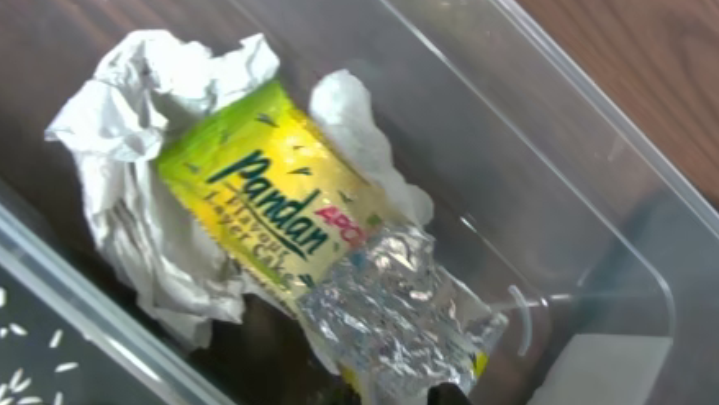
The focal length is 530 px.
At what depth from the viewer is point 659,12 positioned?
0.319 m

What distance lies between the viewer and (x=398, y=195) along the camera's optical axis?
212 millimetres

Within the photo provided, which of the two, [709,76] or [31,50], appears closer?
[31,50]

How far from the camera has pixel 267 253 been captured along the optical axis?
178 millimetres

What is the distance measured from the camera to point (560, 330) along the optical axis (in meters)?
0.228

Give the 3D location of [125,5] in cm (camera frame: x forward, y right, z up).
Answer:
(21.8, -9.2, 7.8)

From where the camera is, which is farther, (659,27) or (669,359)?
(659,27)

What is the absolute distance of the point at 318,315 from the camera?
165mm

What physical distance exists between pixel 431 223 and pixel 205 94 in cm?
10.6

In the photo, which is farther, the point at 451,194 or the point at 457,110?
the point at 451,194

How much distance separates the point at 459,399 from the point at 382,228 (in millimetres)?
109

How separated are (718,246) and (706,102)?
198 mm

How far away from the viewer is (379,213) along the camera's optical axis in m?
0.194

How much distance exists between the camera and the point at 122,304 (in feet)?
0.579

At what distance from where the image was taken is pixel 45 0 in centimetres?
21.0

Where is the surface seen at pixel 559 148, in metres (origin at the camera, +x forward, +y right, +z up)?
(0.172, 0.066, 0.018)

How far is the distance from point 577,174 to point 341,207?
0.266ft

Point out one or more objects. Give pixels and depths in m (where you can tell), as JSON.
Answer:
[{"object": "silver foil wrapper", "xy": [385, 304], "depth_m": 0.171}, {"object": "yellow-green packet", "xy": [271, 197], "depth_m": 0.183}, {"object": "clear tub", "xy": [647, 205]}]
